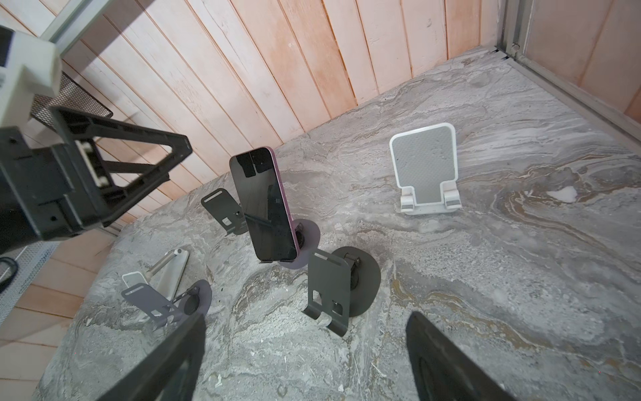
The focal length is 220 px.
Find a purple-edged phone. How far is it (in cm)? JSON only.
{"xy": [252, 166], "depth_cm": 29.1}
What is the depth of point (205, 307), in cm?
39.6
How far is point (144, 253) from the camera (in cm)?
61.1
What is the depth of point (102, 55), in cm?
44.1
